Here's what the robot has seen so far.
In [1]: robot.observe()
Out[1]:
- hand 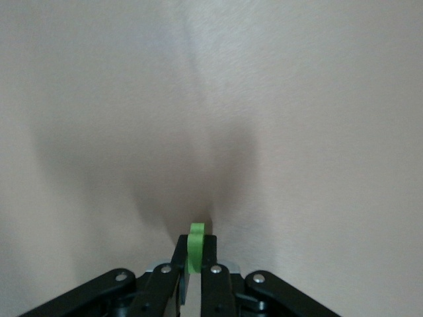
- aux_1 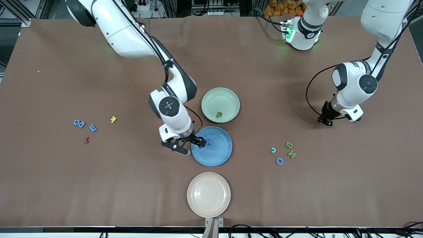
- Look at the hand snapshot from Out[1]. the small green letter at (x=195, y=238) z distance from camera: 14.1 cm
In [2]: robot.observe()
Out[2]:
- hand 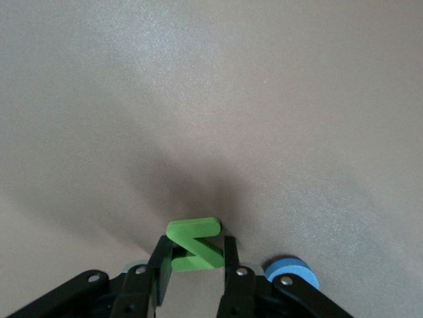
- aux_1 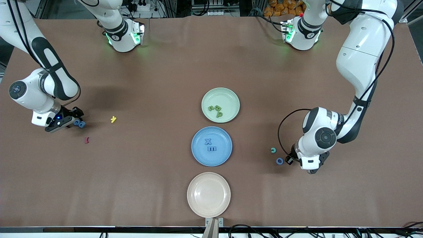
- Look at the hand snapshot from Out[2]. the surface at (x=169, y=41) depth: 13.9 cm
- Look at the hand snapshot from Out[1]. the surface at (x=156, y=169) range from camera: 15.1 cm
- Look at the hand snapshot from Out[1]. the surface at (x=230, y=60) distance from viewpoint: 14.2 cm
